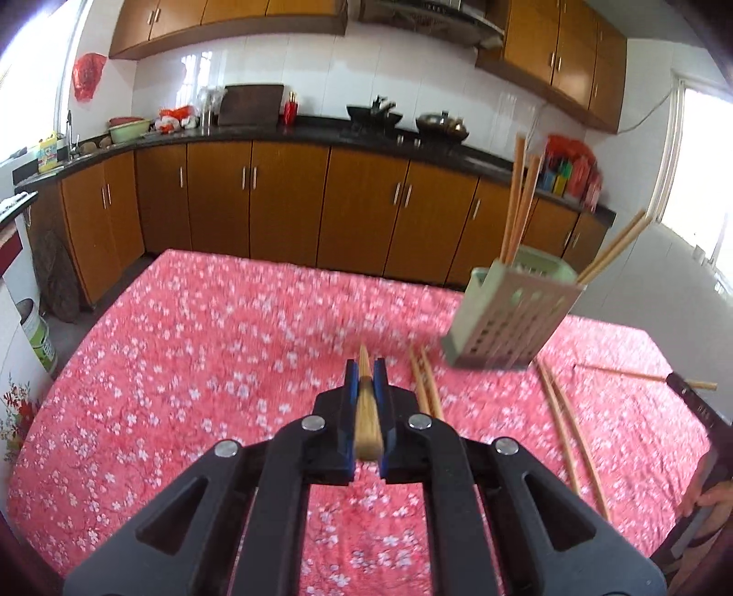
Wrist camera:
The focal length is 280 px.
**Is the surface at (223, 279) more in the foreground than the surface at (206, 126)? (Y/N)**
Y.

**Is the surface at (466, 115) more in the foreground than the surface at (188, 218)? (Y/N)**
N.

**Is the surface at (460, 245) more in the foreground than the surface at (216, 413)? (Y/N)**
N.

